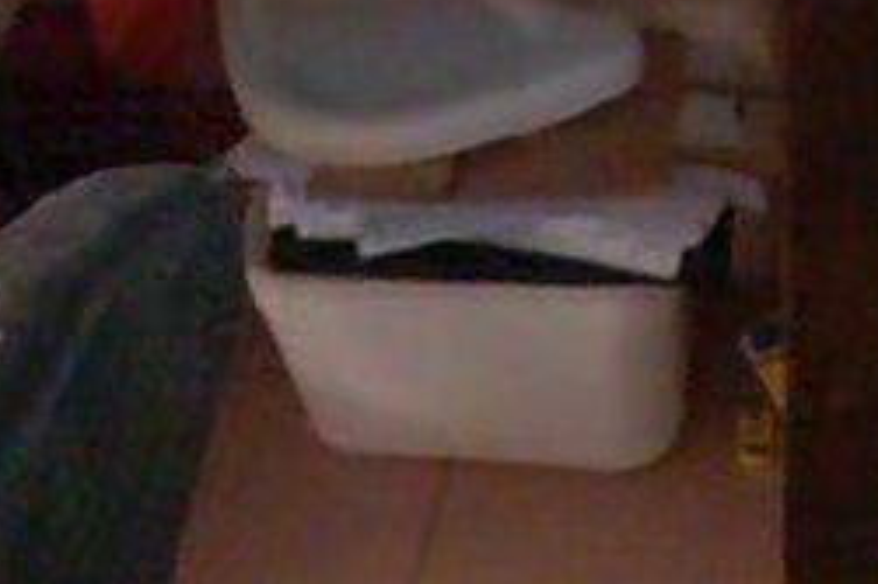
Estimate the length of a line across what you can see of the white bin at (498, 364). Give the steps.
True span ≈ 28.8 cm
Edge pixels: (267, 318), (682, 401)
Apparent span = √((682 − 267)² + (401 − 318)²) = 423 px
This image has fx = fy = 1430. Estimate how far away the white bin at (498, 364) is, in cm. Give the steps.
Distance from the camera = focal length × true span / apparent span = 1430 × 28.8 / 423 = 97.4 cm
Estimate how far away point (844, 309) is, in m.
0.63
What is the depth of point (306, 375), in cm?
99.2
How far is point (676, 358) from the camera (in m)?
0.95
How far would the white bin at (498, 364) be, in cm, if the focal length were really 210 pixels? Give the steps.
Distance from the camera = focal length × true span / apparent span = 210 × 28.8 / 423 = 14.3 cm
